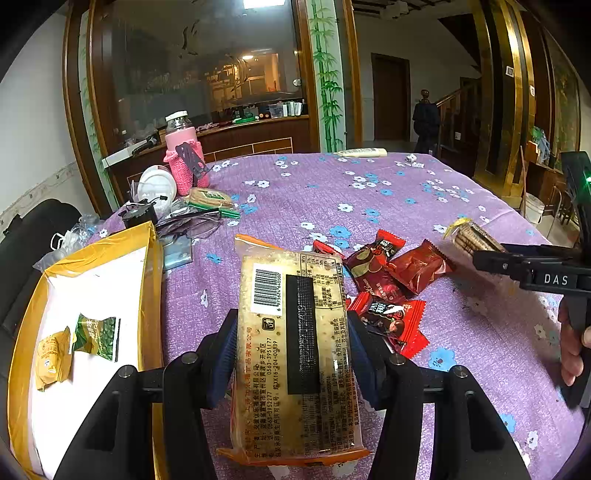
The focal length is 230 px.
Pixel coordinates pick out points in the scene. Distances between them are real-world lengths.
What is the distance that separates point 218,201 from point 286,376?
0.998 feet

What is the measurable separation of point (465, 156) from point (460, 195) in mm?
2617

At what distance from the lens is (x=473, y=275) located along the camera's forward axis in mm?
196

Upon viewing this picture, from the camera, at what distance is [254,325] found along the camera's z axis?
9.4cm

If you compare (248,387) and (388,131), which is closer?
(248,387)

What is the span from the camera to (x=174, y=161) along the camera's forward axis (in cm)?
39.4

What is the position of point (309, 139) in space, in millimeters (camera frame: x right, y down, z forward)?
(92, -598, 1067)

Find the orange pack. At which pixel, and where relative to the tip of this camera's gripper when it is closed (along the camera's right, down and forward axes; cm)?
(296, 355), offset (0.2, 0.9, -3.9)

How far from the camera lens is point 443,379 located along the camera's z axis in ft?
0.202

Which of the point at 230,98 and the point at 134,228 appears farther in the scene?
the point at 230,98

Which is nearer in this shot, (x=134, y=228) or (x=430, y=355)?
(x=430, y=355)

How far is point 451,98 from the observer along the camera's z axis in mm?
1961

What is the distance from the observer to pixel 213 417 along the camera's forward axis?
12.0cm

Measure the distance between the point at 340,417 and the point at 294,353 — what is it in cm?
3.7

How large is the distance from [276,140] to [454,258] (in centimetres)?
104.5

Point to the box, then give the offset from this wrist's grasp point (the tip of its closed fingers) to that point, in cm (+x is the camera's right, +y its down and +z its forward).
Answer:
[148,295], offset (-12.5, 0.1, 3.6)

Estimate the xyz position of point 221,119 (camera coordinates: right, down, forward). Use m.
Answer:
(-0.404, -0.776, 1.094)

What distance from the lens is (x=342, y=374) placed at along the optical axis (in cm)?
9.1

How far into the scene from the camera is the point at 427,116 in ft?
7.063
